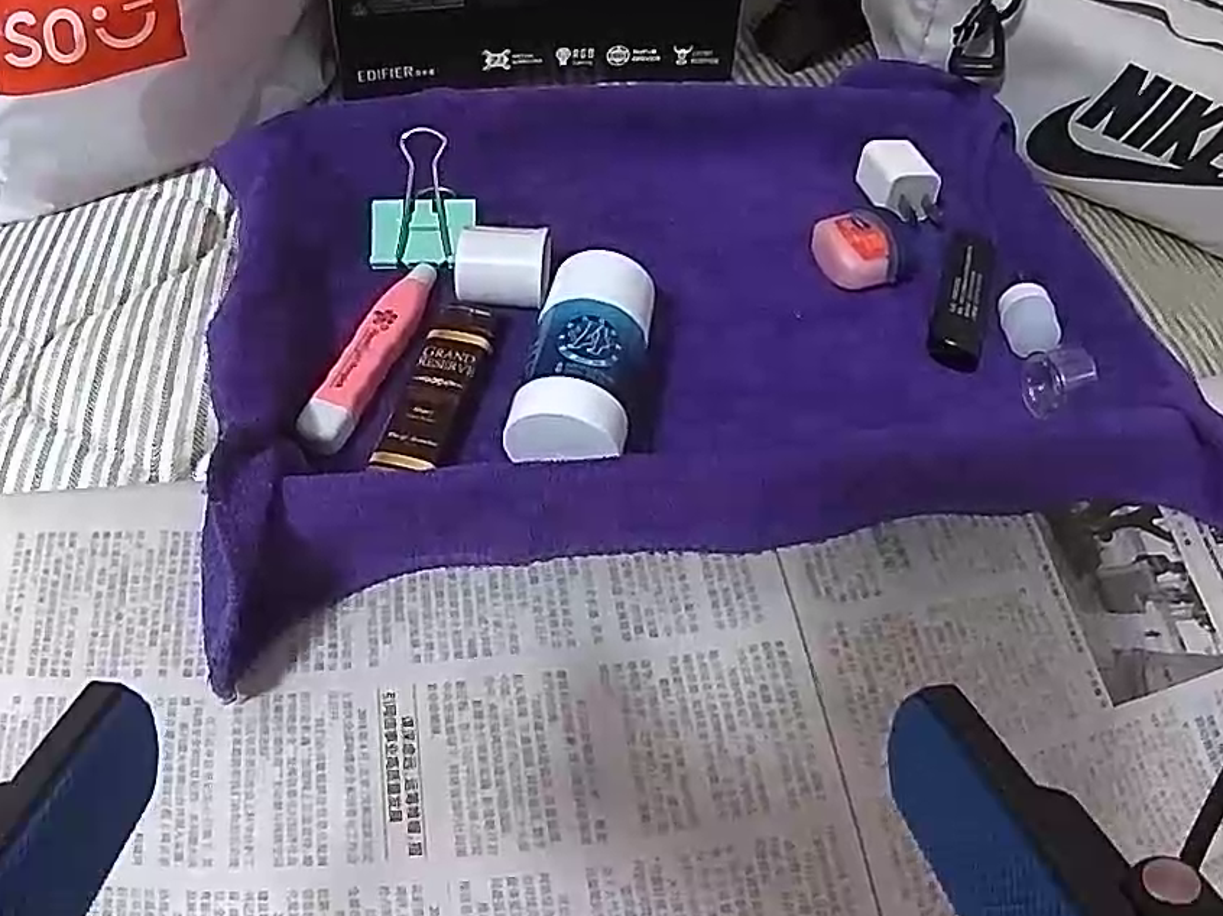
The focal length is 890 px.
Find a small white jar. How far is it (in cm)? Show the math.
Pixel: (502, 262)
Edge pixels: (452, 264), (548, 269)
Apparent size = sqrt((548 - 452)**2 + (269 - 264)**2) = 96 px
Real size ~ 3.4 cm
Depth = focal length * real size / apparent size = 890 * 3.4 / 96 = 31.5 cm
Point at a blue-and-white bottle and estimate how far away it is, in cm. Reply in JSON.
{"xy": [584, 356], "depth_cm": 26.6}
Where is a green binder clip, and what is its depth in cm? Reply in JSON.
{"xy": [419, 223], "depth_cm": 33.9}
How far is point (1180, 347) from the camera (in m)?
0.32
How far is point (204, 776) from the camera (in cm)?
22.3
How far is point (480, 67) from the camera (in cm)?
43.0
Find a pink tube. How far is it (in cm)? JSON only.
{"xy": [369, 356], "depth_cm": 29.9}
